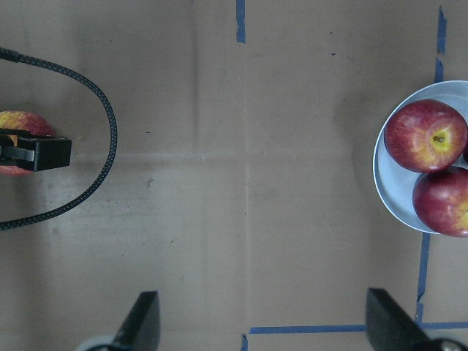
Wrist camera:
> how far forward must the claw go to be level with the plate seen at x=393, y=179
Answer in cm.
25.5cm ahead.
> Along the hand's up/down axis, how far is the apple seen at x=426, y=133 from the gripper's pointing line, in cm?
Move 8.4cm up.
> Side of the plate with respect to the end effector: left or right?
The answer is right.
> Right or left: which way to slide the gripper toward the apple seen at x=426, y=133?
I'd say right.
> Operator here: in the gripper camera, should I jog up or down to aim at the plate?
Up, in its own frame.
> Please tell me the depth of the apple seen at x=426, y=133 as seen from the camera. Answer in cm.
That's 34.2cm.
